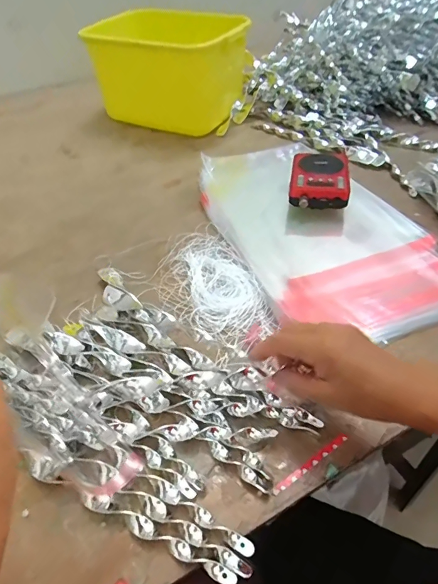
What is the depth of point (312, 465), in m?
0.36
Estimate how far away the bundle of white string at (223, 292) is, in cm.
54.0
